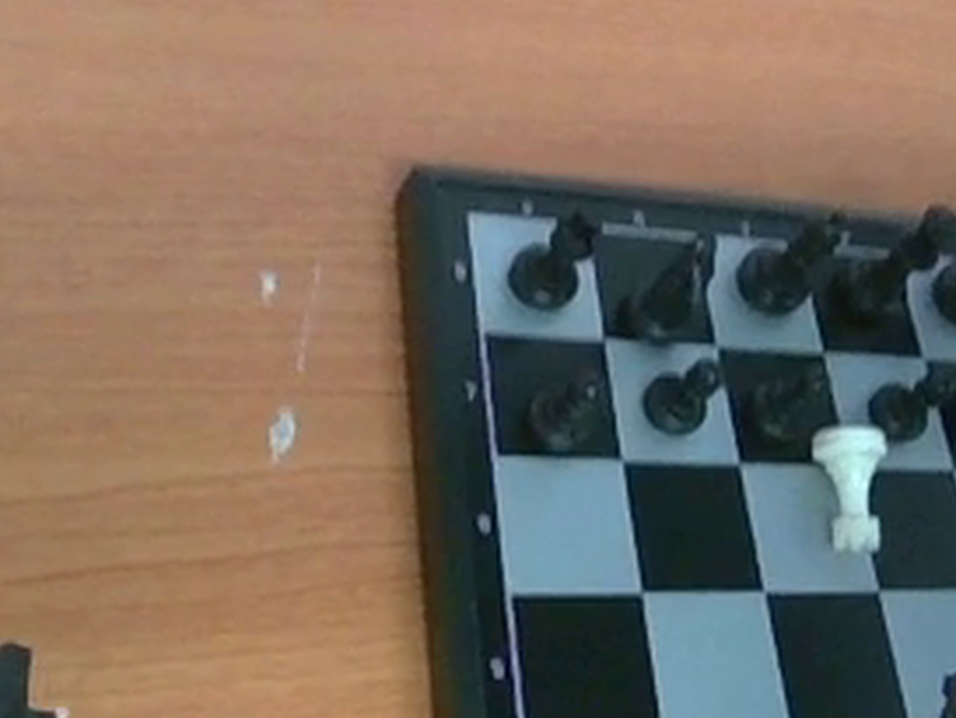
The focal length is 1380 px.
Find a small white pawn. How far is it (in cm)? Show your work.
Pixel: (852, 450)
Edge pixels: (850, 425), (850, 551)
Size in the image = 551 - 425 = 126 px
Physical size ~ 3.0 cm
Depth = focal length * physical size / size in the image = 1380 * 3.0 / 126 = 32.9 cm
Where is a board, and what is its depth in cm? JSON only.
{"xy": [688, 695], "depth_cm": 30.0}
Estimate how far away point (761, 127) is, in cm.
41.8
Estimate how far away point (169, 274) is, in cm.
32.8
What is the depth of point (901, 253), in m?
0.352
